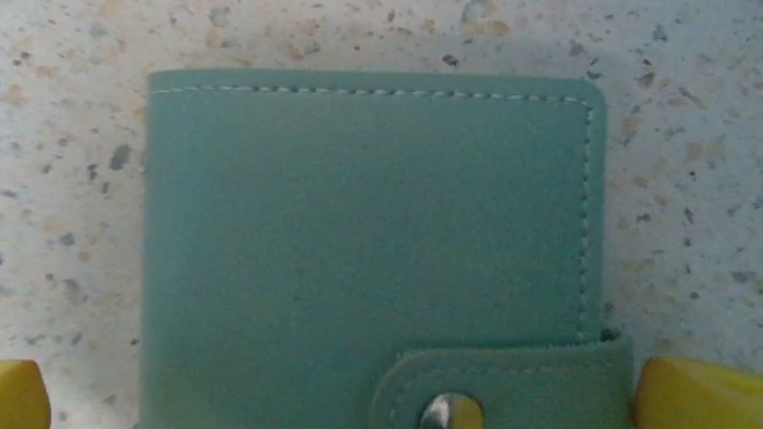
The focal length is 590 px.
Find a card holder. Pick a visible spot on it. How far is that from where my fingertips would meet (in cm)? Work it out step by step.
Where the fingertips would meet: at (338, 390), depth ~ 9.3 cm
Card holder: at (358, 287), depth ~ 8.8 cm
Ahead = object depth - fingertip depth = 8.8 - 9.3 = -0.5 cm
Right of the fingertips ~ 0.3 cm
Down from the fingertips ~ -1.7 cm
Distance = sqrt(ahead**2 + right**2 + down**2) = sqrt((-0.5)**2 + 0.3**2 + (-1.7)**2) = 1.8 cm
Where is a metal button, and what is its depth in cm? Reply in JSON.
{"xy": [449, 425], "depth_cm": 8.5}
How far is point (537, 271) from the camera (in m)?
0.088
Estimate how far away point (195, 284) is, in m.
0.091
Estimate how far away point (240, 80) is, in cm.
9.1
